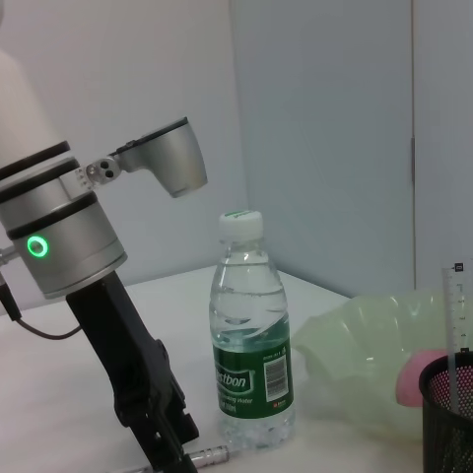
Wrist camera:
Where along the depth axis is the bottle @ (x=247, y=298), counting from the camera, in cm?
Around 42.4 cm
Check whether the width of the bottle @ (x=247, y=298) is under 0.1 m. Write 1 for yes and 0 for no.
1
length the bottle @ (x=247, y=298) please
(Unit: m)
Around 0.179 m
